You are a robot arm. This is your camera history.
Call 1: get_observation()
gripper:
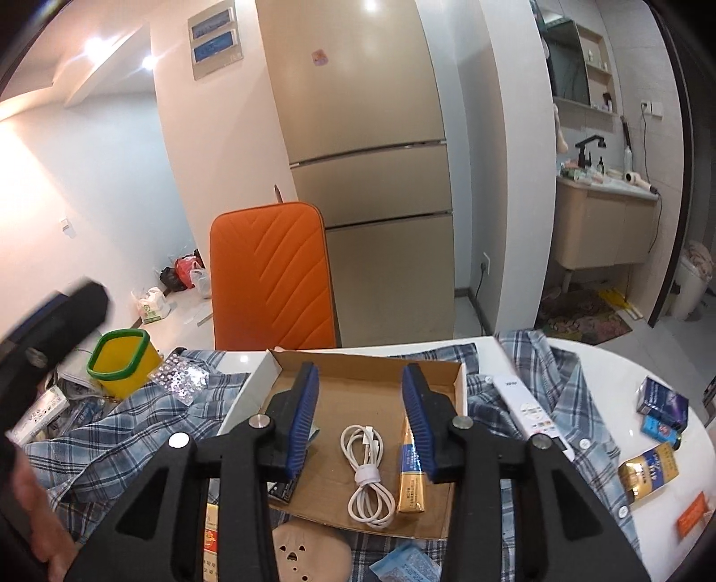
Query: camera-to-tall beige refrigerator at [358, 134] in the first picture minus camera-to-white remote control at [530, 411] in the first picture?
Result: 530 millimeters
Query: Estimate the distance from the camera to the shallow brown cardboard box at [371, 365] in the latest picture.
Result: 310 millimeters
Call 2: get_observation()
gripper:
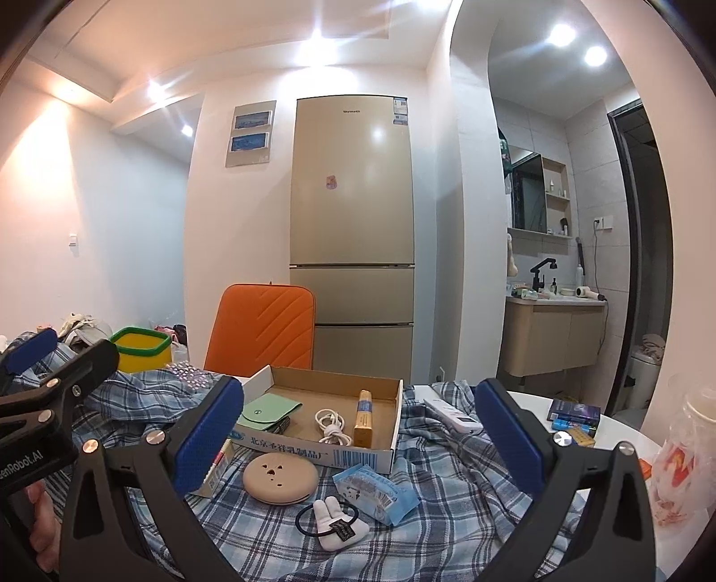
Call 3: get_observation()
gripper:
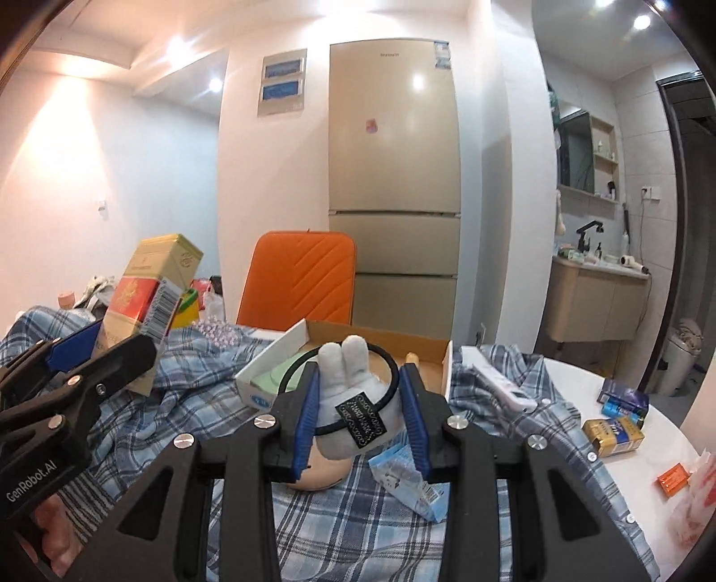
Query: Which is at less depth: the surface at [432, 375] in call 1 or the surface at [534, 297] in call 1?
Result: The surface at [432, 375] in call 1
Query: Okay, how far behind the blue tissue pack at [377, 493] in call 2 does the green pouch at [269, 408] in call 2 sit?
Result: 147 millimeters
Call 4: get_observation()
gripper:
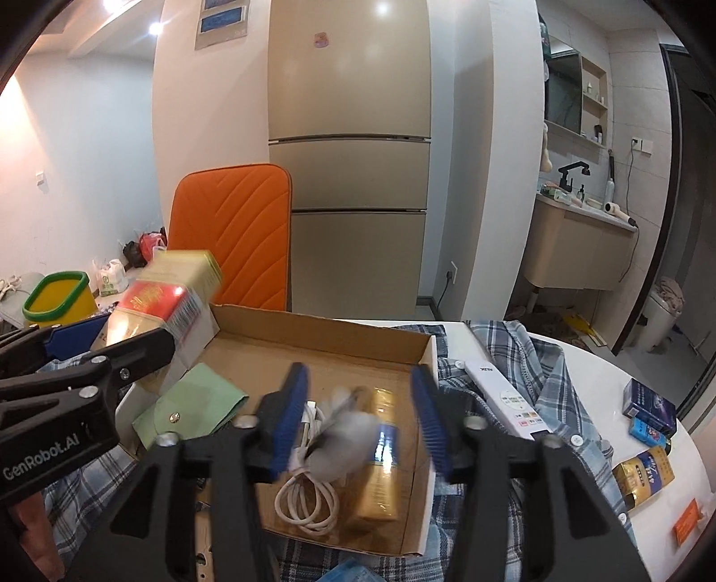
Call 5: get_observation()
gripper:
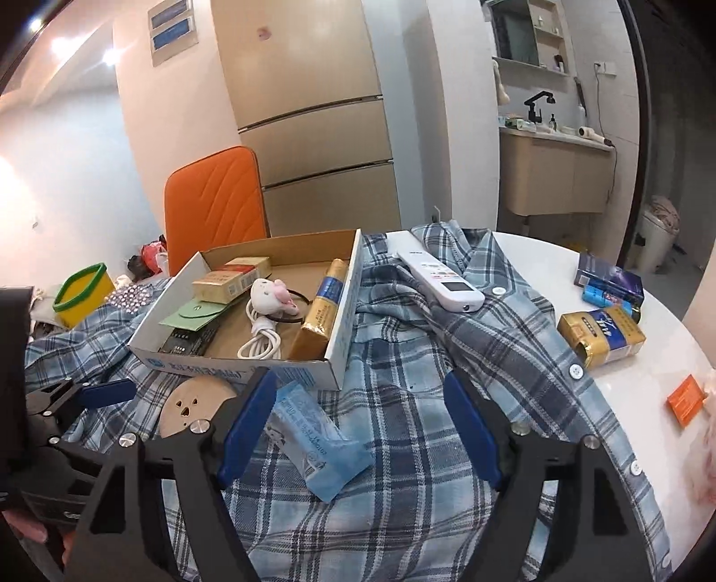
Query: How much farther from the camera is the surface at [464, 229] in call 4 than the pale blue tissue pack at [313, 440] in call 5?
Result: 1015 millimeters
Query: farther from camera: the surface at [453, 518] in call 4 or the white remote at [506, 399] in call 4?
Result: The white remote at [506, 399] in call 4
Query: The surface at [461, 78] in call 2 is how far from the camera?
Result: 1076 millimeters
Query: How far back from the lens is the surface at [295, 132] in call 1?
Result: 757 millimeters
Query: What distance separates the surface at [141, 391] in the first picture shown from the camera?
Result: 305 millimeters
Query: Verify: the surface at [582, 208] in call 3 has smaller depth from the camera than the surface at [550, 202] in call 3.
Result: No
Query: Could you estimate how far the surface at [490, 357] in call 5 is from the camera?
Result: 167 millimeters
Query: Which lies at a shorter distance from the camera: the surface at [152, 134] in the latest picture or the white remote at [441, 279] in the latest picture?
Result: The white remote at [441, 279] in the latest picture
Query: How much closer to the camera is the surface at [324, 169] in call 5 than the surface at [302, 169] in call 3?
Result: 598 millimeters
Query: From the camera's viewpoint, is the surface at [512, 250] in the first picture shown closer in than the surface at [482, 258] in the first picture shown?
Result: Yes
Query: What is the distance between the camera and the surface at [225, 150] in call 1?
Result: 1239 millimeters
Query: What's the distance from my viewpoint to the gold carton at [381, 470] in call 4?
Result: 124 millimeters
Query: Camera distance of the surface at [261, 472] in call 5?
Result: 150 millimeters
